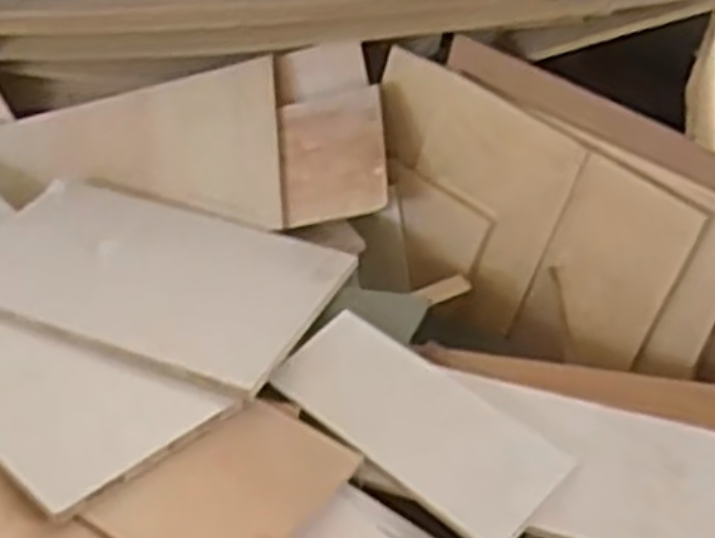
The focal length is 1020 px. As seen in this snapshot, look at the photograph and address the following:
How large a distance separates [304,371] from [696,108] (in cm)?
61.0

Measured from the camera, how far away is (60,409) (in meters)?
1.207

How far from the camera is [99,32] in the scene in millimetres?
1714

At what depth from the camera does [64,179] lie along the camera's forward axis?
62.49 inches

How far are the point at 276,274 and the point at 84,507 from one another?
435 mm

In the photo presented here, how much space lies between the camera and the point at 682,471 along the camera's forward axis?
114.4 cm

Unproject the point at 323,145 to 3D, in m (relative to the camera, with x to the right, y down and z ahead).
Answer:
(-0.051, -0.187, 1.534)

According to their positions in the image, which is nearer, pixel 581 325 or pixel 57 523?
pixel 57 523

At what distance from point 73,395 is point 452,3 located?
81.5 centimetres

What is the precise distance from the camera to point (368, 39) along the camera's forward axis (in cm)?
161.9

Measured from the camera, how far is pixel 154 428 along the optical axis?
118.4 centimetres

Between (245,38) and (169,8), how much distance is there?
137 mm

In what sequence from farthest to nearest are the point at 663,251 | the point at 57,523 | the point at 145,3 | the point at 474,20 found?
the point at 145,3 → the point at 474,20 → the point at 663,251 → the point at 57,523

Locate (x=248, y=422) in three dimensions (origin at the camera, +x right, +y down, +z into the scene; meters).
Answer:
(-0.131, 0.184, 1.218)

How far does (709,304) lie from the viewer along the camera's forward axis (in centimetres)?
130.6

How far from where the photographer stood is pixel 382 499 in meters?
1.178

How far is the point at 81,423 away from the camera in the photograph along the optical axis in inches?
46.68

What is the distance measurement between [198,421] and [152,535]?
15.7cm

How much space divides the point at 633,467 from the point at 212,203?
0.752 metres

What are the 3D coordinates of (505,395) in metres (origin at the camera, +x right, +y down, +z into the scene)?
(0.174, 0.149, 1.198)

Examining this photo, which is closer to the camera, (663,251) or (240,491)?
(240,491)

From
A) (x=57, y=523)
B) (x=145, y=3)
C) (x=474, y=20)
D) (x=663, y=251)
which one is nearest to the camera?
(x=57, y=523)
